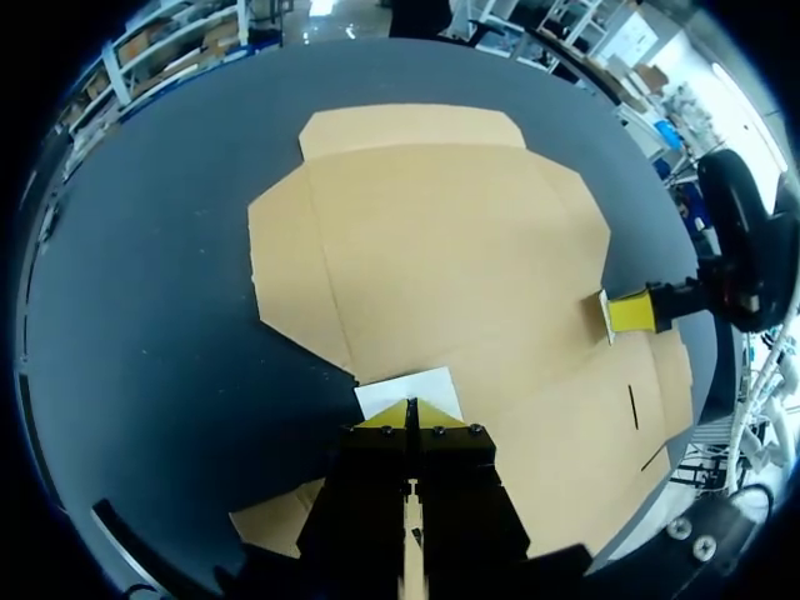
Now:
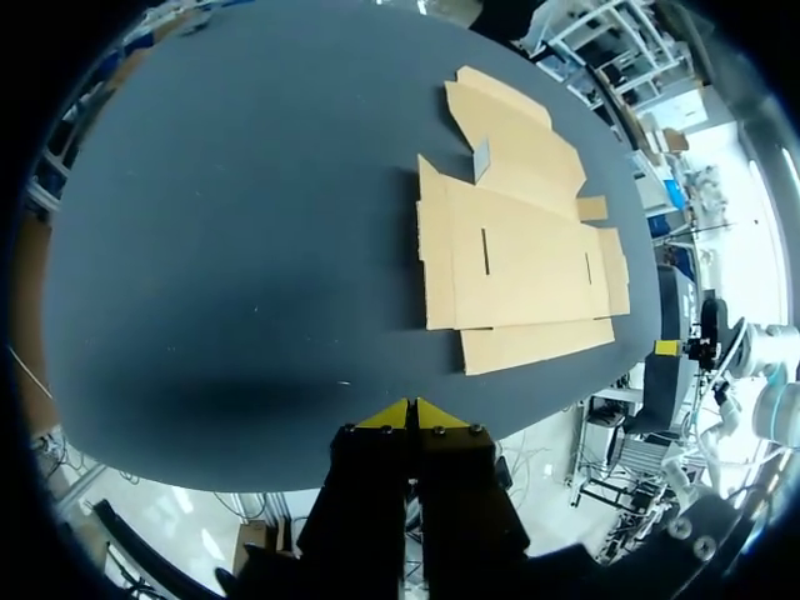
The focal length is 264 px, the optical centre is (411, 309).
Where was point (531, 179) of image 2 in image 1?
[513, 331]
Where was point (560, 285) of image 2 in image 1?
[578, 490]
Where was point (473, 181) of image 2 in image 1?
hidden
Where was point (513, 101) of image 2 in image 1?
[439, 133]
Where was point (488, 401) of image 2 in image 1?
out of view
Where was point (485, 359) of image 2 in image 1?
out of view
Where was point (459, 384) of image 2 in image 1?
out of view
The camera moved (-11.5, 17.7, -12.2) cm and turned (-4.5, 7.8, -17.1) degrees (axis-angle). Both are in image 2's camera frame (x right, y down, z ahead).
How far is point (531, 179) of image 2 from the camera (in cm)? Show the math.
Same point in image 1: (513, 331)
Lens distortion: too large to triangulate
Depth ≈ 27.3 cm
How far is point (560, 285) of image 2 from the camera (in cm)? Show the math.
Same point in image 1: (578, 490)
Lens distortion: too large to triangulate
Depth ≈ 27.4 cm
